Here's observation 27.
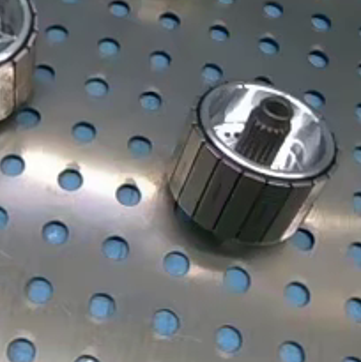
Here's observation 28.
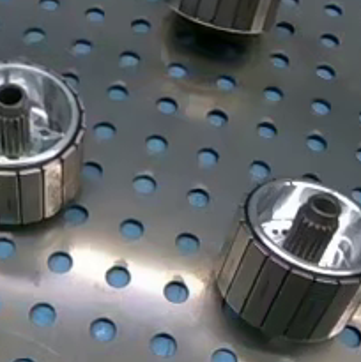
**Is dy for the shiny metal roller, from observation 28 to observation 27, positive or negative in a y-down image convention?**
negative

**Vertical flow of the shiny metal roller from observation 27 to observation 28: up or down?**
down

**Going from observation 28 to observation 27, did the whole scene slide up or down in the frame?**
up

